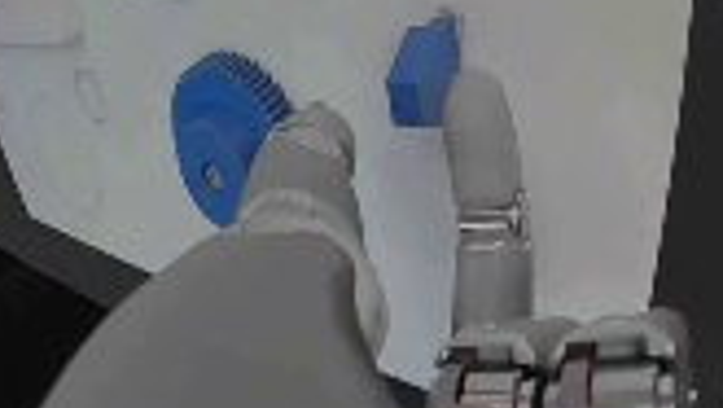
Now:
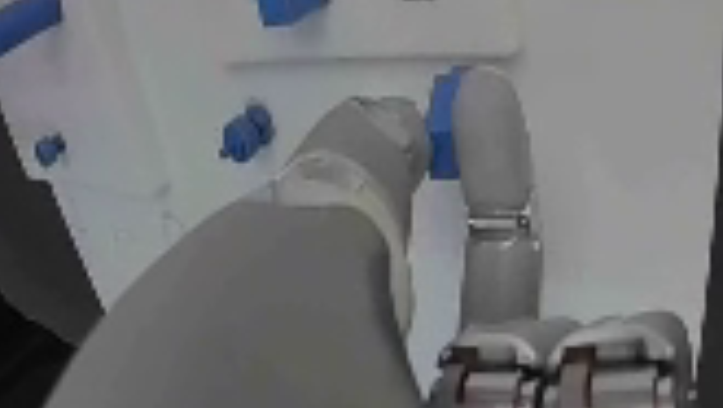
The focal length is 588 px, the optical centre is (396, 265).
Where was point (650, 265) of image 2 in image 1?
[613, 90]
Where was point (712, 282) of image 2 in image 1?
[685, 117]
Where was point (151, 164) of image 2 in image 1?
[60, 3]
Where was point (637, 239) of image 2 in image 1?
[598, 56]
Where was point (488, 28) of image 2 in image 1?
out of view
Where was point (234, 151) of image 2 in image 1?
out of view
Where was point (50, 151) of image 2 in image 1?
out of view
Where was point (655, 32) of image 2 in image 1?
out of view
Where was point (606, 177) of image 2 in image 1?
out of view
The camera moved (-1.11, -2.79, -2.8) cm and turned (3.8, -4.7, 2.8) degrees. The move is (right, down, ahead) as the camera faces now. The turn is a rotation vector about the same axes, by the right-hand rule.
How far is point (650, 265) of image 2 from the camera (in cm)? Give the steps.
In image 1: (613, 90)
Lens distortion: too large to triangulate
Depth by eye ≈ 16.0 cm
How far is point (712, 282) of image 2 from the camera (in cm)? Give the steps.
In image 1: (685, 117)
Lens distortion: too large to triangulate
Depth by eye ≈ 15.5 cm
